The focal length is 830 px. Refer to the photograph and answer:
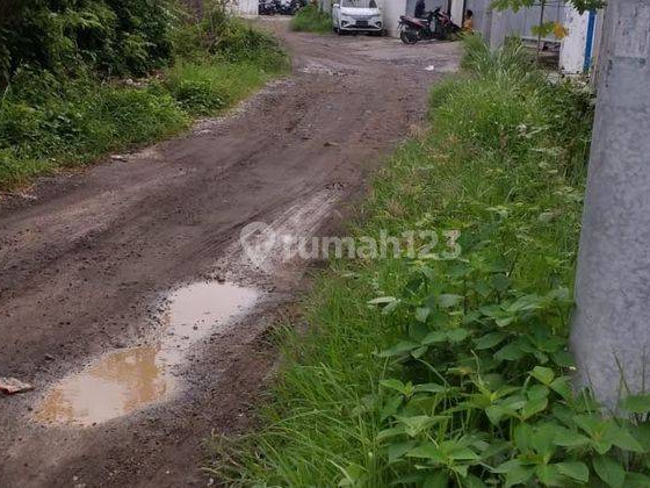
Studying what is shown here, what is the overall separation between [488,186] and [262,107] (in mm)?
6934

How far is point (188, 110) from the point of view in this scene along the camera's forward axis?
1170 centimetres

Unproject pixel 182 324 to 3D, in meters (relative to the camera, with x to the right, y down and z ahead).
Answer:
(-0.84, 0.48, 4.92)

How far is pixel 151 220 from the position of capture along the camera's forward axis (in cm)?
694

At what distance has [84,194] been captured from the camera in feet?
25.6

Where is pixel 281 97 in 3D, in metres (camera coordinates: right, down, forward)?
(-0.71, -2.39, 13.53)

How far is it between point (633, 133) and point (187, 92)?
34.2 ft

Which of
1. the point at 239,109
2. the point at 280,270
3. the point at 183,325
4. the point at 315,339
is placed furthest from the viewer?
the point at 239,109

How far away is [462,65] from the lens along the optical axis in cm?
1529

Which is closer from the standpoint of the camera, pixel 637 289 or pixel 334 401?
pixel 637 289

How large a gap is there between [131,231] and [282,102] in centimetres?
677

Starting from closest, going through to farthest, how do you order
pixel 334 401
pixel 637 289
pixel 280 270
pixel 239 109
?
1. pixel 637 289
2. pixel 334 401
3. pixel 280 270
4. pixel 239 109

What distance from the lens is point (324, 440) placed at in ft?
10.1

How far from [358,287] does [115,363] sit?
53.3 inches

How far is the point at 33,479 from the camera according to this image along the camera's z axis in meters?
3.34

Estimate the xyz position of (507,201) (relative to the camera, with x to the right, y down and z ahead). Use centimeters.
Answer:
(128, -30, 579)

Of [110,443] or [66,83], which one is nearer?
[110,443]

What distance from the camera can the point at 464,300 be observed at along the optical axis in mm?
3260

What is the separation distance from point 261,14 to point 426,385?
133ft

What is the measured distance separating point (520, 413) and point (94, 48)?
36.3ft

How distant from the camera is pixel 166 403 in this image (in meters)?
3.99

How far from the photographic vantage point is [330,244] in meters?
6.18

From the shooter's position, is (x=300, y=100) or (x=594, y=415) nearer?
(x=594, y=415)
